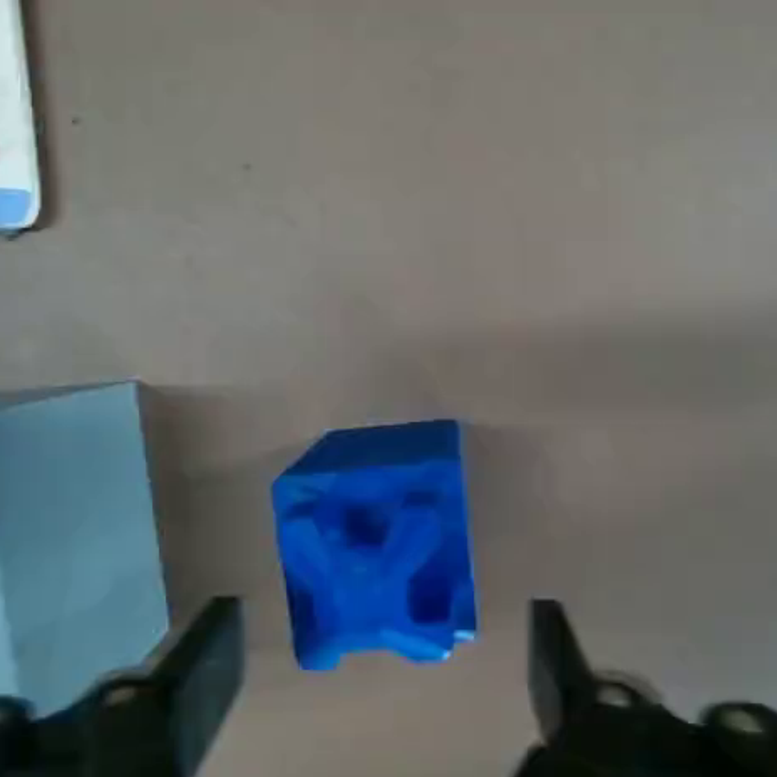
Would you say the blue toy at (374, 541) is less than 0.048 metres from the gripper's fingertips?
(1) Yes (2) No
1

